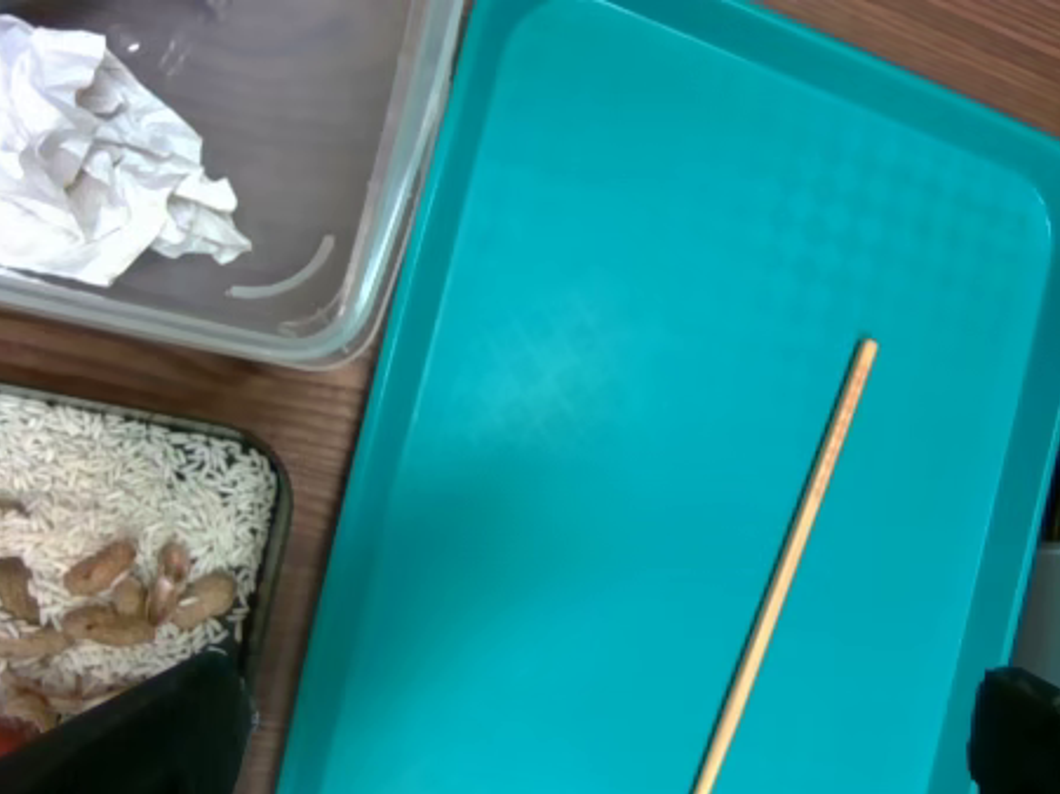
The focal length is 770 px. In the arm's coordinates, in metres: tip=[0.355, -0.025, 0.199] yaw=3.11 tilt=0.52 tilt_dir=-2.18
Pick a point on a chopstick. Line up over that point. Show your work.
Chopstick: at (793, 548)
Where the gripper would land: (448, 497)
Gap right in the image ≈ 0.147 m
Gap up in the image ≈ -0.025 m
Image right, in the arm's axes = (cos(yaw), sin(yaw)) = (cos(3.11), sin(3.11)) = (-1.000, 0.032)
Image up, in the arm's axes = (-sin(yaw), cos(yaw)) = (-0.032, -1.000)
Move = gap right × image right + gap up × image up = 0.147 × (-1.000, 0.032) + (-0.025) × (-0.032, -1.000) = (-0.146, 0.030) m
Goal = tip + move = (0.355, -0.025) + (-0.146, 0.030) = (0.209, 0.005) m
Length of the move = √((-0.146)² + 0.030²) = 0.149 m
Lined up to begin with (within 0.02 m)? 0.149 ≥ 0.02, so no
